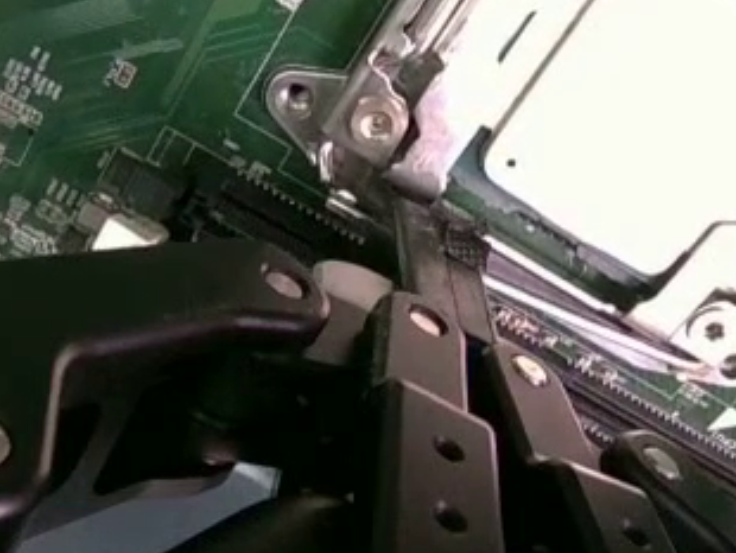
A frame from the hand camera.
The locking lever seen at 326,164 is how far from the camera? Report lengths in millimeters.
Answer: Maybe 152 millimeters.
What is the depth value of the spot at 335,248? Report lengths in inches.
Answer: Approximately 6.4 inches.
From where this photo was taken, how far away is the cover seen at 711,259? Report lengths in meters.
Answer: Depth: 0.157 meters.
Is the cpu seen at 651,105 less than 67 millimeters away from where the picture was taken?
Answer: no
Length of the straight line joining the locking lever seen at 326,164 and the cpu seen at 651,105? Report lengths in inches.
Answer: About 2.0 inches apart.
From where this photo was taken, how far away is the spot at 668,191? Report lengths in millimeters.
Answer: It's about 151 millimeters away.
